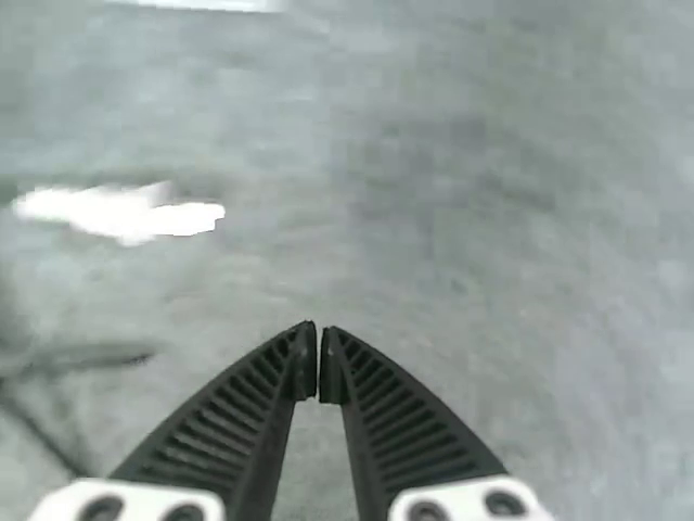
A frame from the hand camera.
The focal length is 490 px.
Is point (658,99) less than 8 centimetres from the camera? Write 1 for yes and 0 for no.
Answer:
0
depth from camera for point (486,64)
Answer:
15.3 centimetres
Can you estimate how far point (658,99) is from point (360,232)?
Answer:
10.5 centimetres
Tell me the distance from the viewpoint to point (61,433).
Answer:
17.1 centimetres
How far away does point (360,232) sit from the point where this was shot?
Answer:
16.2 centimetres
